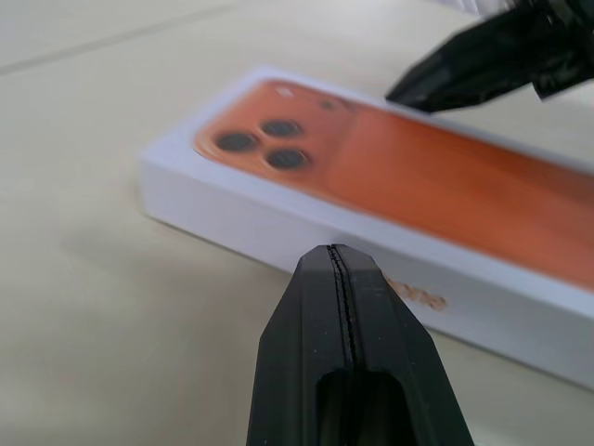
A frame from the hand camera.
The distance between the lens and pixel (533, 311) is ninety-seven millimetres.
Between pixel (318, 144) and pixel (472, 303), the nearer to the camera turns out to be pixel (472, 303).
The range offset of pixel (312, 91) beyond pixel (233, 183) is fifty-six millimetres.
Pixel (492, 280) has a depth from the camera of ninety-five millimetres.
